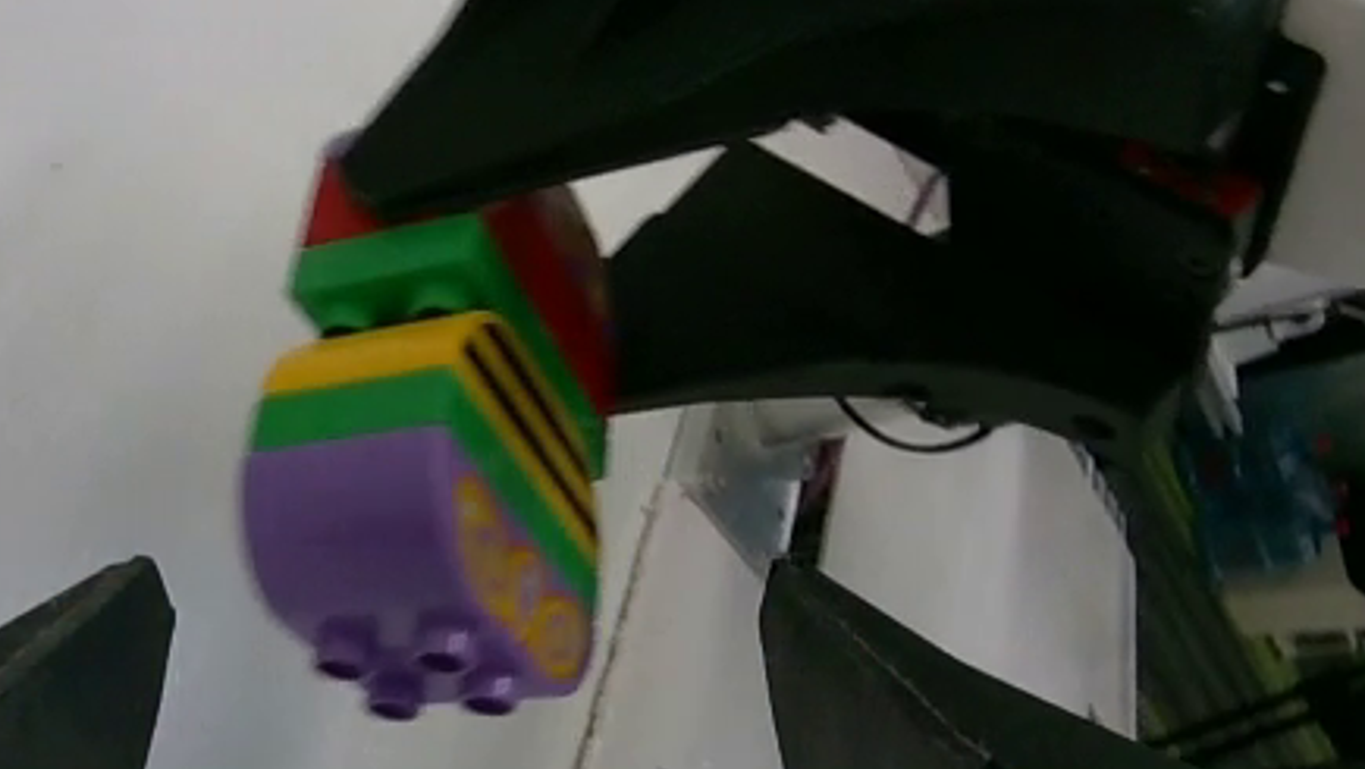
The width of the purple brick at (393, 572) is 3 centimeters.
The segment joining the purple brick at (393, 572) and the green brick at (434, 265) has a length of 5 centimeters.
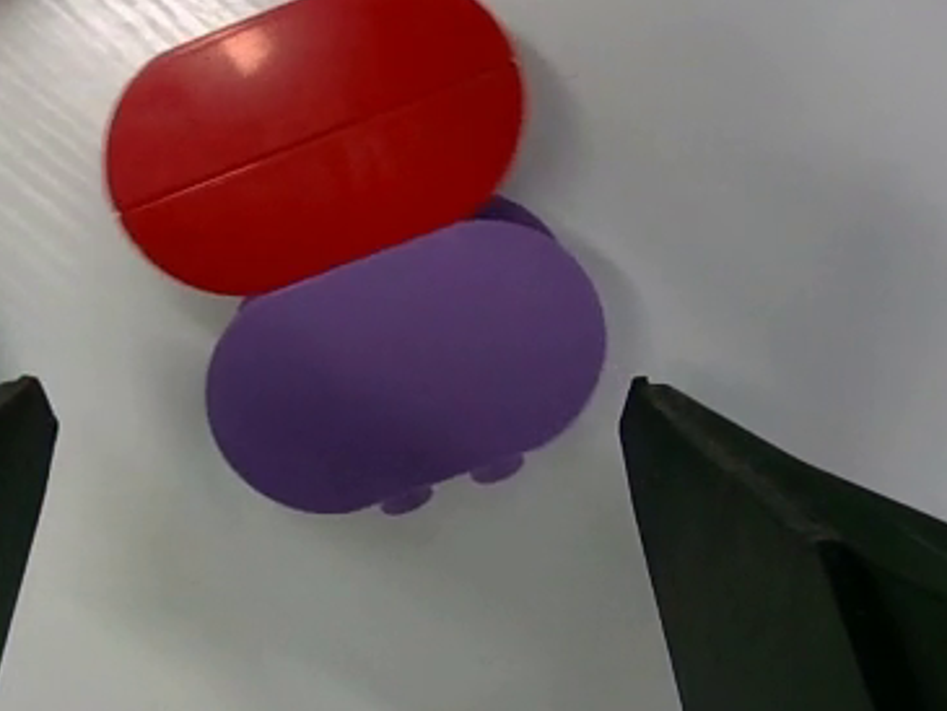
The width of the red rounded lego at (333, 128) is 4 centimeters.
